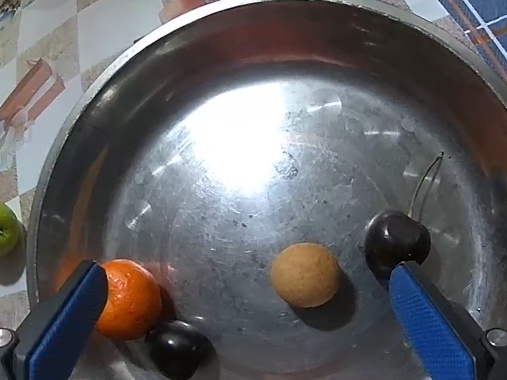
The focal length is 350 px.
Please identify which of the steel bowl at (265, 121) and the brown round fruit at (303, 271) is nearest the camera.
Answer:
the brown round fruit
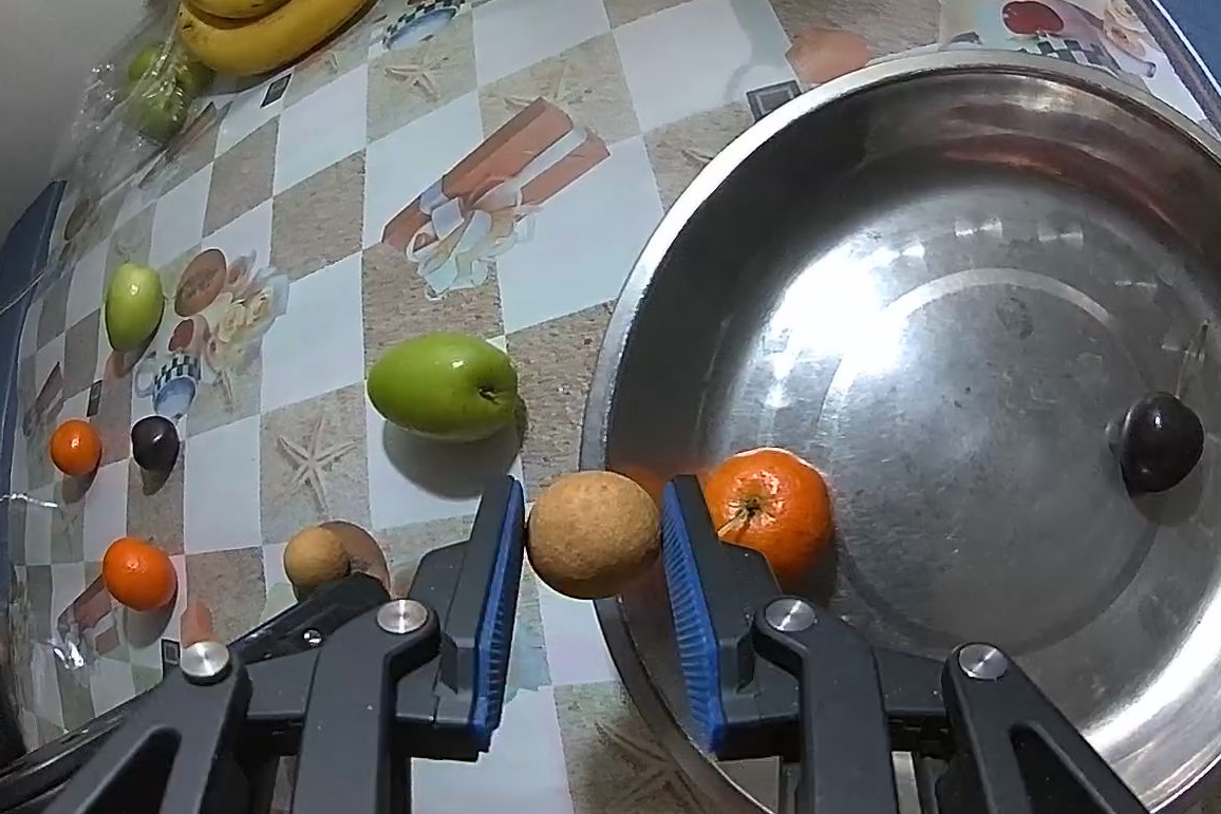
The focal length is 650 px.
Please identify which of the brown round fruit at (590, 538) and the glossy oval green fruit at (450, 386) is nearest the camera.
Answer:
the brown round fruit
